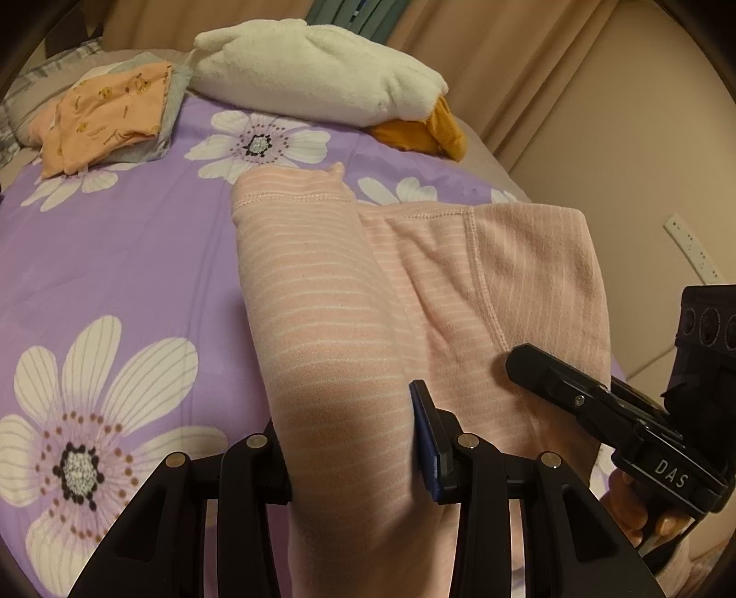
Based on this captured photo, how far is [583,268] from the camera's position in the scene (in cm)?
10.9

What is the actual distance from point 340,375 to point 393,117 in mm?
527

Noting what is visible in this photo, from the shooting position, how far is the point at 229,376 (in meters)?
0.189

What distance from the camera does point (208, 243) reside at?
25.2 centimetres

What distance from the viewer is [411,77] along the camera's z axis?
356 mm

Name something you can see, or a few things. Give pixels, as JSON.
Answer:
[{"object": "purple flowered bedspread", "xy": [115, 258]}]

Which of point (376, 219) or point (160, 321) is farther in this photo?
point (160, 321)

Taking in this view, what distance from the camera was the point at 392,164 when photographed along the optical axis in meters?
0.463

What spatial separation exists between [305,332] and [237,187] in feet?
0.266

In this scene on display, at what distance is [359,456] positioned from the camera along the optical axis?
2.86 inches

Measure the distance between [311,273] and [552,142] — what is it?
157.7 centimetres

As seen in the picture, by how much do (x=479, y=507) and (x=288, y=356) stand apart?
0.064m

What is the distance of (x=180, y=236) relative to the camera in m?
0.243

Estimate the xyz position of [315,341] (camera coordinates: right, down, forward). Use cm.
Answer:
(-1.5, 0.7, 7.9)

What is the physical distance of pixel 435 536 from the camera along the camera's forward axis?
79mm

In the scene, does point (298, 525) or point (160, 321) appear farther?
point (160, 321)

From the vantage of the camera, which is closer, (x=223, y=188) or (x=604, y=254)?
(x=223, y=188)

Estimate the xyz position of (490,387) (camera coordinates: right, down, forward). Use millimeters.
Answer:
(56, 33, 118)
